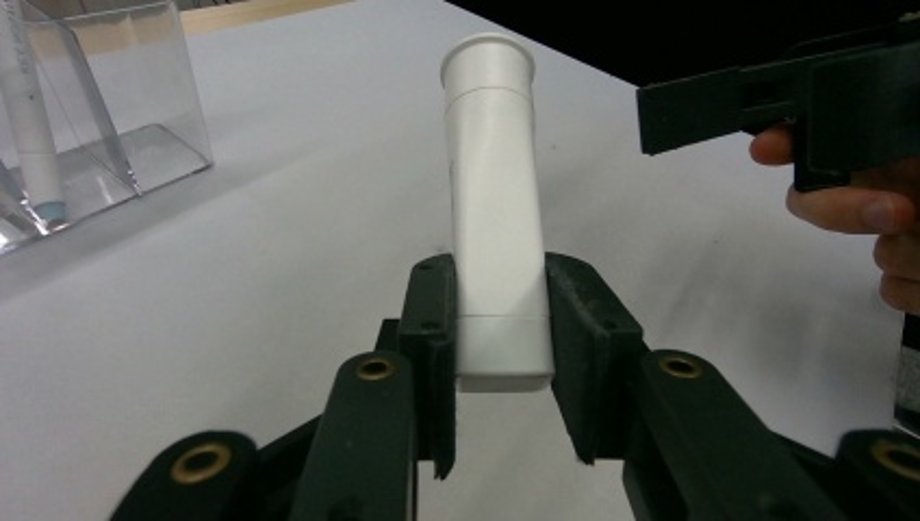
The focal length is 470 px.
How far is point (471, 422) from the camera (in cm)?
18.0
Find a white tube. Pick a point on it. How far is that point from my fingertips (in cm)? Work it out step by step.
Where the fingertips would meet: at (500, 292), depth ≈ 11.4 cm
White tube: at (495, 205), depth ≈ 9.5 cm
Forward = object depth - fingertip depth = 9.5 - 11.4 = -1.9 cm
Right of the fingertips ≈ -0.2 cm
Down from the fingertips ≈ -1.9 cm
Distance = √(forward² + right² + down²) = √((-1.9)² + (-0.2)² + (-1.9)²) = 2.7 cm
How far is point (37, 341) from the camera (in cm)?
17.6
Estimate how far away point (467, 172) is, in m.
0.10
